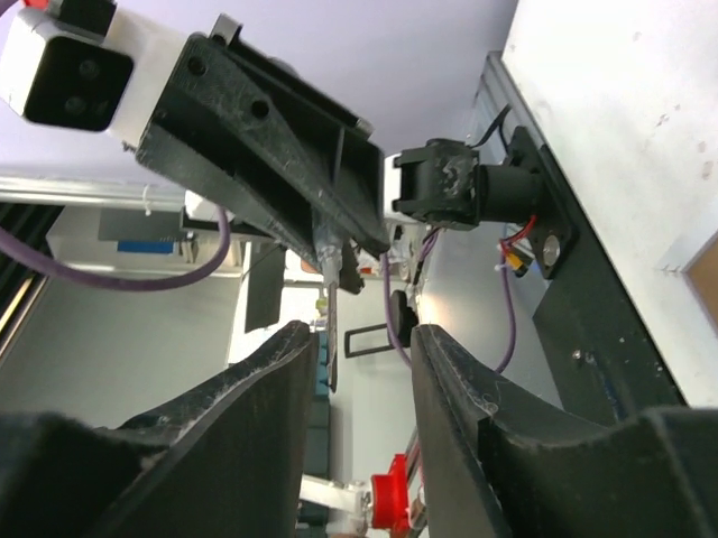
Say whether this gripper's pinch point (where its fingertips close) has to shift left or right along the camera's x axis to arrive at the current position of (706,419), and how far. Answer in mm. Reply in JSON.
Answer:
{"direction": "right", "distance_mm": 22}

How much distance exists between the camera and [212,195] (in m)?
0.225

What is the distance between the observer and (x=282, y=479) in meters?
0.095

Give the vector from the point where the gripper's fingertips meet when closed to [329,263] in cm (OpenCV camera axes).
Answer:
(-1.3, -2.0, 4.8)

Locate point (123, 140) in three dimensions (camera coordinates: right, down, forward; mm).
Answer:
(-115, -63, 240)

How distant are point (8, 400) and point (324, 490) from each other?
243.6cm

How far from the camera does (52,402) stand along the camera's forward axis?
2.658 metres

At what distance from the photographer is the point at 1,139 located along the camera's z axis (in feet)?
2.574

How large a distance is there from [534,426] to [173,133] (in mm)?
207

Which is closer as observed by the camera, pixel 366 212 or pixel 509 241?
pixel 366 212

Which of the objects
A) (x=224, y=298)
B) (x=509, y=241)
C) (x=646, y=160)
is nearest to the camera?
(x=646, y=160)

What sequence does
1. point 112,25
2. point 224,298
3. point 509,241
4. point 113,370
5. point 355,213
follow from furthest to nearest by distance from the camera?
point 224,298 → point 113,370 → point 509,241 → point 112,25 → point 355,213

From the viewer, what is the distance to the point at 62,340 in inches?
112.88

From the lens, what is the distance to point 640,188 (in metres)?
0.362

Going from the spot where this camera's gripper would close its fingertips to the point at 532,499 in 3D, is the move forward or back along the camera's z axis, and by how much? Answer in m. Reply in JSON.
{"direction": "back", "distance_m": 0.099}

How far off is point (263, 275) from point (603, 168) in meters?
0.806

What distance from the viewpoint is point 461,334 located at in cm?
79.9

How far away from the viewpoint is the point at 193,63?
21.1cm

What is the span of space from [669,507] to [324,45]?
75.1cm

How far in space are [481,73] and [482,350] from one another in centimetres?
41.4

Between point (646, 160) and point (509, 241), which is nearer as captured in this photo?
point (646, 160)

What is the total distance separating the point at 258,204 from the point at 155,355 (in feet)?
9.628

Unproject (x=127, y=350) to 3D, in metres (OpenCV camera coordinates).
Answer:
(-1.349, 0.474, 2.866)

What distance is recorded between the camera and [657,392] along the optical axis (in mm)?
328

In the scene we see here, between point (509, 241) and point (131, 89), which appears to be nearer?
point (131, 89)

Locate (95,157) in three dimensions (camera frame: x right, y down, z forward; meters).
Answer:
(-0.432, -0.184, 0.807)

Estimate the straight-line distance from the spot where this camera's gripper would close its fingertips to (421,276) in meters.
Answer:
0.986
